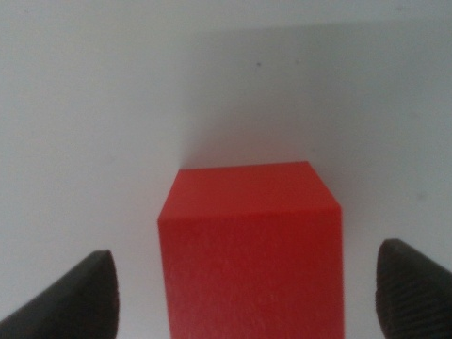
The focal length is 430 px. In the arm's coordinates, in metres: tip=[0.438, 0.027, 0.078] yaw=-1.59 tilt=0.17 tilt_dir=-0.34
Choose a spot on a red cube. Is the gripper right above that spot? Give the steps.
Red cube: pixel (250, 246)
Spot straight below the gripper: (250, 280)
Gap right in the picture ≈ 0.000 m
Gap up in the picture ≈ 0.013 m
Picture right, in the arm's axes = (cos(yaw), sin(yaw)) = (cos(-1.59), sin(-1.59)) = (-0.019, -1.000)
Picture up, in the arm's axes = (-sin(yaw), cos(yaw)) = (1.000, -0.019)
Move = gap right * picture right + gap up * picture up = 0.000 * (-0.019, -1.000) + 0.013 * (1.000, -0.019) = (0.013, 0.000) m
Target = tip + move = (0.438, 0.027) + (0.013, 0.000) = (0.451, 0.027) m
Distance to move = sqrt(0.013^2 + 0.000^2) = 0.013 m
Lined up (within 0.02 m)? 0.013 < 0.02, so yes
